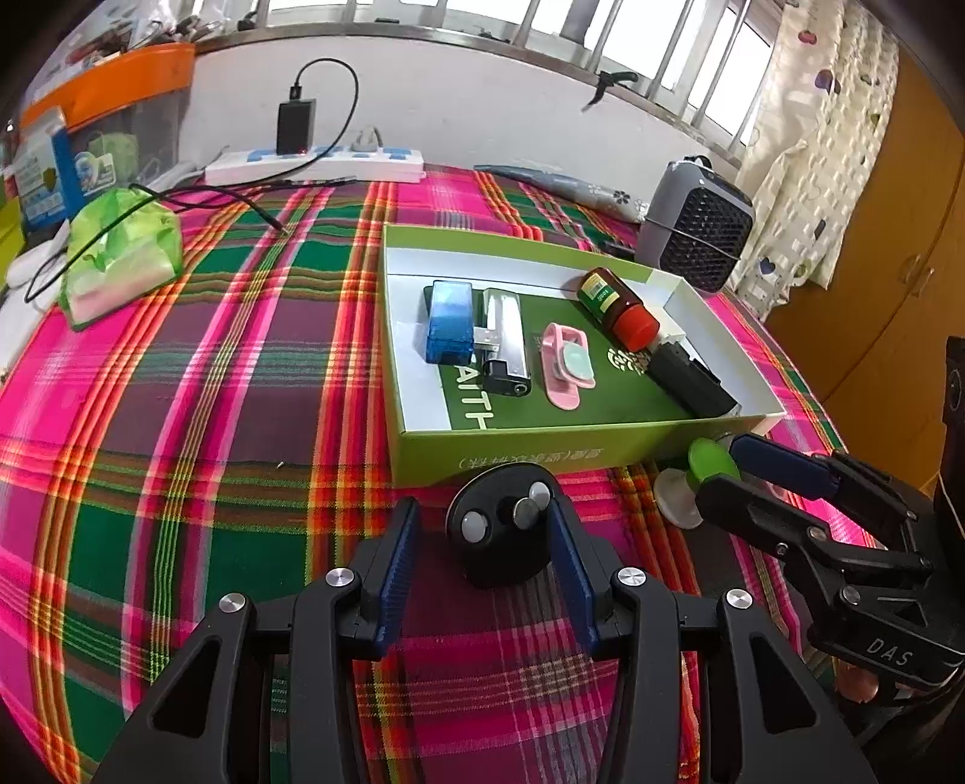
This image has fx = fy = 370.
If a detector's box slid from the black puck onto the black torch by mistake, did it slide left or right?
Right.
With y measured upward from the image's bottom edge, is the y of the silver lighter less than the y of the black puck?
No.
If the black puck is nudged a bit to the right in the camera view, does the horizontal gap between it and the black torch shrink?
Yes.
